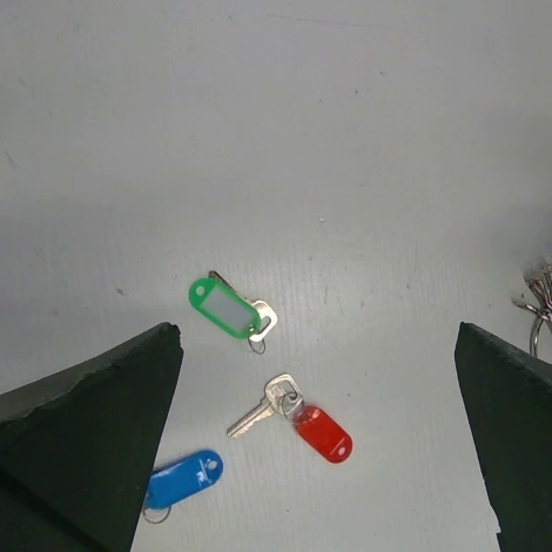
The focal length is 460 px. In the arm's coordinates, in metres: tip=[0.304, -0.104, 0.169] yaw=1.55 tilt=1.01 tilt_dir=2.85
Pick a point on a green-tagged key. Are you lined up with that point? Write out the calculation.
Green-tagged key: pixel (226, 308)
Where the gripper would land if lowered vertically: (229, 321)
Gap right in the picture ≈ -0.002 m
Gap up in the picture ≈ 0.008 m
Picture right, in the arm's axes = (cos(yaw), sin(yaw)) = (cos(1.55), sin(1.55)) = (0.021, 1.000)
Picture up, in the arm's axes = (-sin(yaw), cos(yaw)) = (-1.000, 0.021)
Move = gap right · picture right + gap up · picture up = -0.002 · (0.021, 1.000) + 0.008 · (-1.000, 0.021) = (-0.008, -0.002) m
New position = tip + move = (0.304, -0.104) + (-0.008, -0.002) = (0.296, -0.106) m
Distance to move = √((-0.008)² + (-0.002)²) = 0.008 m
Lined up (within 0.02 m)? 0.008 < 0.02, so yes
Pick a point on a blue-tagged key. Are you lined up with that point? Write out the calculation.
Blue-tagged key: pixel (184, 477)
Where the gripper would land if lowered vertically: (229, 321)
Gap right in the picture ≈ -0.024 m
Gap up in the picture ≈ -0.093 m
Picture right, in the arm's axes = (cos(yaw), sin(yaw)) = (cos(1.55), sin(1.55)) = (0.021, 1.000)
Picture up, in the arm's axes = (-sin(yaw), cos(yaw)) = (-1.000, 0.021)
Move = gap right · picture right + gap up · picture up = -0.024 · (0.021, 1.000) + (-0.093) · (-1.000, 0.021) = (0.092, -0.026) m
New position = tip + move = (0.304, -0.104) + (0.092, -0.026) = (0.396, -0.130) m
Distance to move = √(0.092² + (-0.026)²) = 0.096 m
Lined up (within 0.02 m)? 0.096 ≥ 0.02, so no
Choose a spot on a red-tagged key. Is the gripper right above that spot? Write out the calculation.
Red-tagged key: pixel (320, 433)
Where the gripper would land if lowered vertically: (229, 321)
Gap right in the picture ≈ 0.062 m
Gap up in the picture ≈ -0.074 m
Picture right, in the arm's axes = (cos(yaw), sin(yaw)) = (cos(1.55), sin(1.55)) = (0.021, 1.000)
Picture up, in the arm's axes = (-sin(yaw), cos(yaw)) = (-1.000, 0.021)
Move = gap right · picture right + gap up · picture up = 0.062 · (0.021, 1.000) + (-0.074) · (-1.000, 0.021) = (0.075, 0.060) m
New position = tip + move = (0.304, -0.104) + (0.075, 0.060) = (0.379, -0.044) m
Distance to move = √(0.075² + 0.060²) = 0.096 m
Lined up (within 0.02 m)? 0.096 ≥ 0.02, so no
